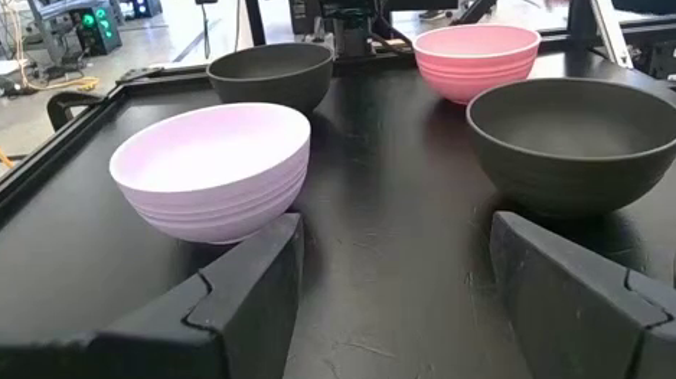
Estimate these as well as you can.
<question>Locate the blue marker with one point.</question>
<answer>The camera can't see the blue marker from here.</answer>
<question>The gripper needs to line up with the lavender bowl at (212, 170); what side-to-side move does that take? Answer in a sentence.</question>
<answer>The horizontal offset in the image from the tool tip to the lavender bowl at (212, 170) is 5.5 inches left.</answer>
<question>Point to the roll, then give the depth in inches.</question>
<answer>I don't see the roll anywhere in the frame.</answer>
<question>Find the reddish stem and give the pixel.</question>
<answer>No reddish stem in view, so I can't say.</answer>
